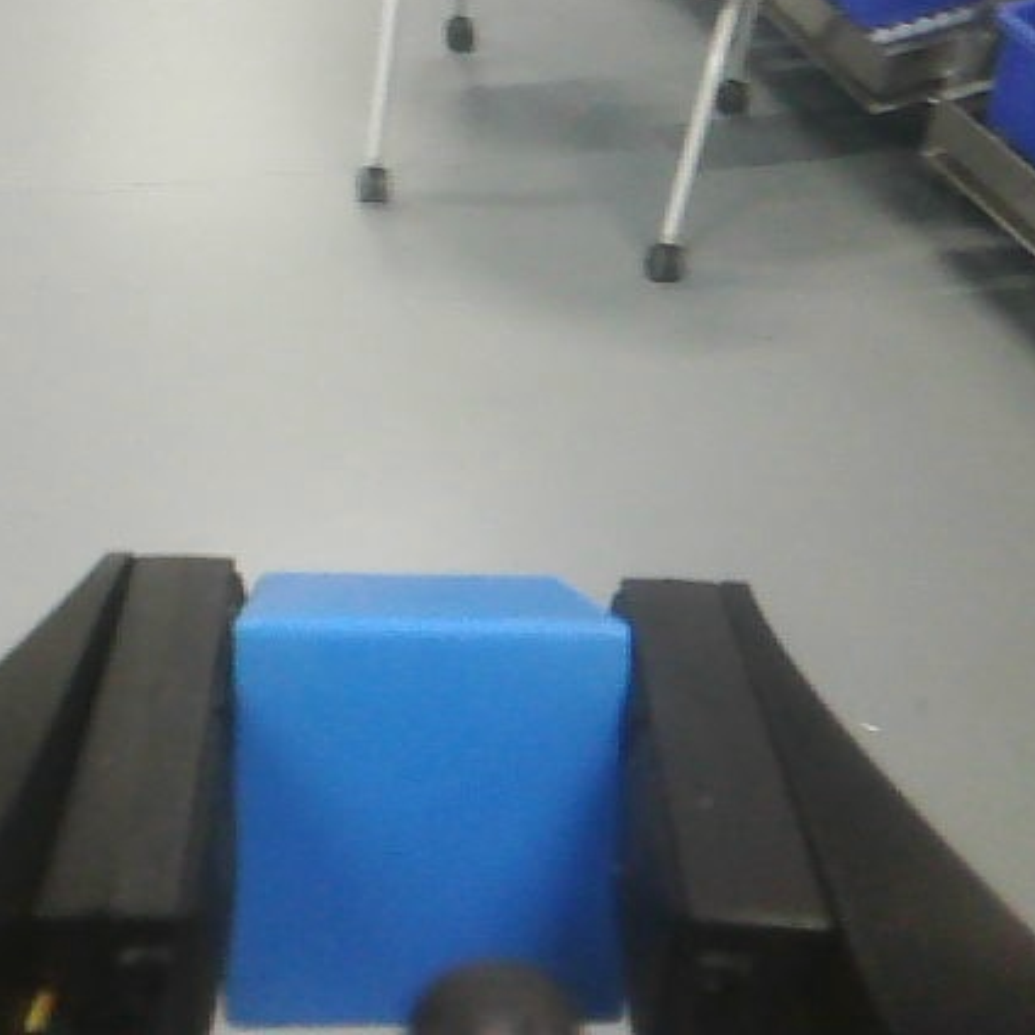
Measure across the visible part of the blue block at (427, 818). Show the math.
Actual size ≈ 3.8 cm
Opposite edges: (423, 986), (433, 577)
Apparent size = √((433 - 423)² + (986 - 577)²) = 409 px
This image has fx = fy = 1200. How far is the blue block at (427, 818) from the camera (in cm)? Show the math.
Depth = focal length × actual size / apparent size = 1200 × 3.8 / 409 = 11.1 cm
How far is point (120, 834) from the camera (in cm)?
8.4
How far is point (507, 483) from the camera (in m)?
1.433
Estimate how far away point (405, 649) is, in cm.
10.7
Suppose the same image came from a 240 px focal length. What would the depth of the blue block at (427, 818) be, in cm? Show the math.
Depth = focal length × actual size / apparent size = 240 × 3.8 / 409 = 2.2 cm
